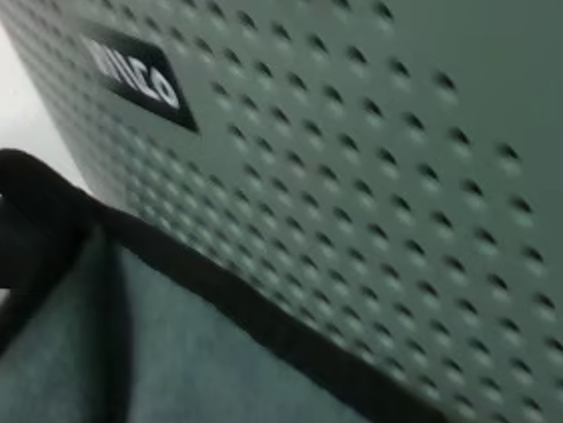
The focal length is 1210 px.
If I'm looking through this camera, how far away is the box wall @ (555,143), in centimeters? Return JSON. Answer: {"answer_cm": 20.6}
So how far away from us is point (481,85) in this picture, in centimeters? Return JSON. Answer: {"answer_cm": 21.2}
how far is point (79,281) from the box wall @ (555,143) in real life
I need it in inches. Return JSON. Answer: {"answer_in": 9.2}
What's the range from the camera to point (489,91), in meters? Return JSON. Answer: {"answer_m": 0.211}
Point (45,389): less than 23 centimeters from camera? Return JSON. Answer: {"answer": false}
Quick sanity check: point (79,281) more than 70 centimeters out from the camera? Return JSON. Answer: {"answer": false}
